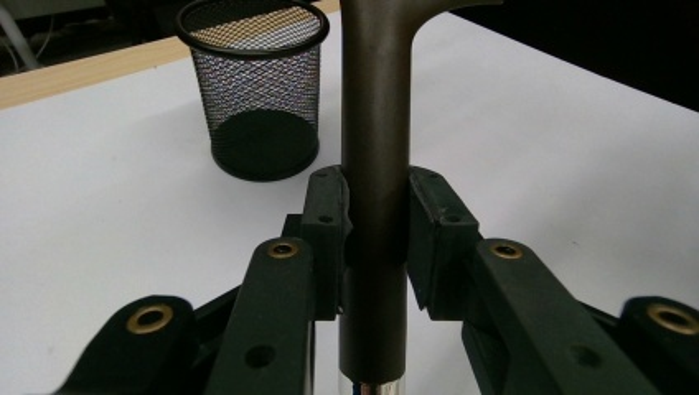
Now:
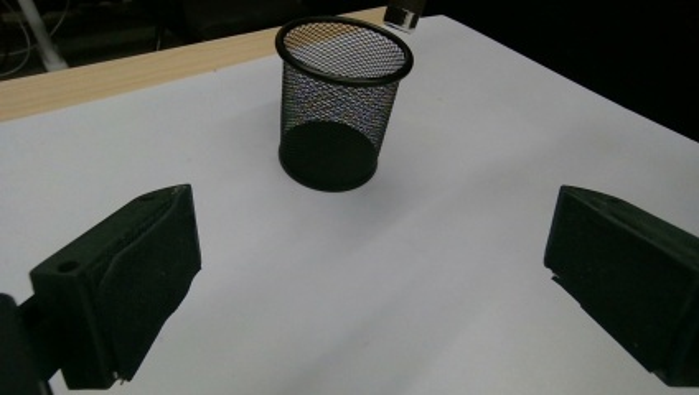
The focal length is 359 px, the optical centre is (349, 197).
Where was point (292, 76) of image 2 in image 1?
[201, 59]
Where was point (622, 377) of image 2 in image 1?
hidden
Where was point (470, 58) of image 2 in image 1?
[437, 37]
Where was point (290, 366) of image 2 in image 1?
hidden
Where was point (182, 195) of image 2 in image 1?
on the gripper
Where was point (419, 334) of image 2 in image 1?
hidden
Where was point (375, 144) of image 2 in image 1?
[309, 121]
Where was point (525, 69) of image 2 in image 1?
[496, 45]
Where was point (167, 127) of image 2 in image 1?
[99, 126]
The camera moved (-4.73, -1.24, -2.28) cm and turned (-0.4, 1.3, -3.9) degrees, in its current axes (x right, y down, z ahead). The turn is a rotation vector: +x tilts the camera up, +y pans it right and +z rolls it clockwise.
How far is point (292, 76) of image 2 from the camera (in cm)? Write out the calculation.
Same point in image 1: (201, 59)
Lens distortion: small
With the camera's turn undone = (201, 59) rotated by (0.4, -1.3, 3.9) degrees = (201, 45)
Parallax in x = 201 - 292 = -91 px
Pixels from centre = 201 - 349 = -148 px
Depth = (focal length * move right - pixels from centre * move ahead) / parallax = (359 * (-4.73) - (-148) * (-2.28)) / (-91) = (-1698.07 - 337.44) / (-91) = -2035.51 / (-91) = 22.4 cm
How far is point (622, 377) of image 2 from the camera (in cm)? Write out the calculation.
Same point in image 1: hidden, so can't triangulate
Depth by eye: about 21.5 cm
